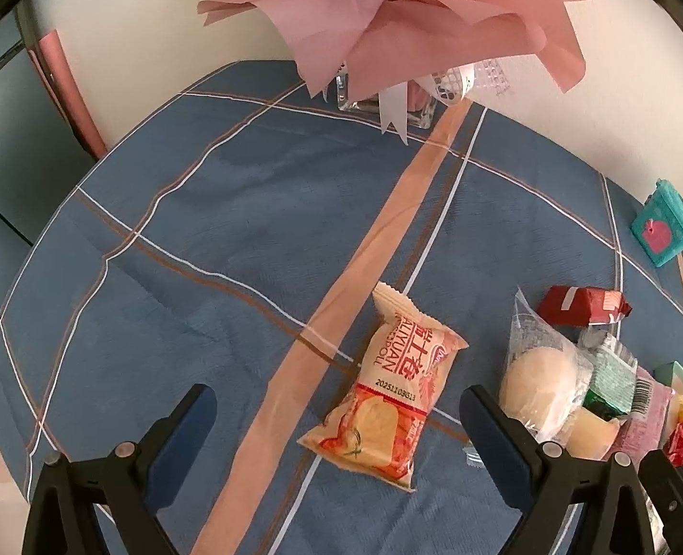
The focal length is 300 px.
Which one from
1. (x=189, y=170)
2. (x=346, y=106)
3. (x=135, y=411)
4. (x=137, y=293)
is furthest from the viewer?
(x=346, y=106)

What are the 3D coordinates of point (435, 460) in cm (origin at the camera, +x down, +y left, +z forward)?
(10.3, -5.5, 13.9)

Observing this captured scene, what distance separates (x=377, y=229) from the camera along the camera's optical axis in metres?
0.212

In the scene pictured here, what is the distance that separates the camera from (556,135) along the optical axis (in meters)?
0.290

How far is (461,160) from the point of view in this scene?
25.2 cm

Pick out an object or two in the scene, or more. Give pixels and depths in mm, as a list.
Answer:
- orange-and-cream egg-roll packet (387, 389): 126 mm

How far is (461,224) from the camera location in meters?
0.214

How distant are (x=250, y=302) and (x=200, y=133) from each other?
0.238 meters

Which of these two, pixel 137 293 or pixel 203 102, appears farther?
pixel 203 102

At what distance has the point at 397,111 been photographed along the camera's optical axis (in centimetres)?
21.0

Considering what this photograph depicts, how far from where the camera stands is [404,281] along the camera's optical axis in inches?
7.61

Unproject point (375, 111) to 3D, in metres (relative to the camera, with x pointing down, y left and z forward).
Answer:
(-0.185, -0.038, 0.290)

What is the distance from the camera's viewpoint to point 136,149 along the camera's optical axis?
0.287 metres

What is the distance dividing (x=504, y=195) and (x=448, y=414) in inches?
7.61

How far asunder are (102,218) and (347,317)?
275 millimetres

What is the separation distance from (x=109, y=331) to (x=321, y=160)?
228 mm

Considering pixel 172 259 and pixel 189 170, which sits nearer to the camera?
pixel 172 259

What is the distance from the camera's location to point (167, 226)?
220 millimetres
